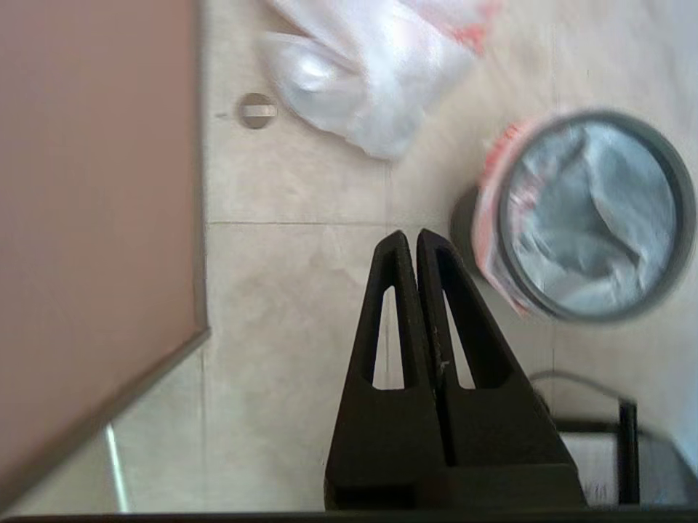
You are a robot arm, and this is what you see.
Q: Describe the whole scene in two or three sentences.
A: A black two-fingered gripper points out over a pale tiled floor. A round bin lined with a plastic bag stands to the right, and a crumpled whitish plastic bag with red markings lies near the top. A brownish flat surface fills the left side, and part of a dark-edged object shows at the lower right.
Q: How far does the bin at [686, 211] lie from the point of view of this shot (centimeters)?
A: 54.5 cm
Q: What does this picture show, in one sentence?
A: It shows a downward view past a black gripper of a tiled floor with a lined round bin and a loose plastic bag on it.
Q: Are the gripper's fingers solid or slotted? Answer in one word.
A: Slotted
Q: Do you think the point at [370, 80] or point [90, 385] is closer to the camera?
A: Point [90, 385]
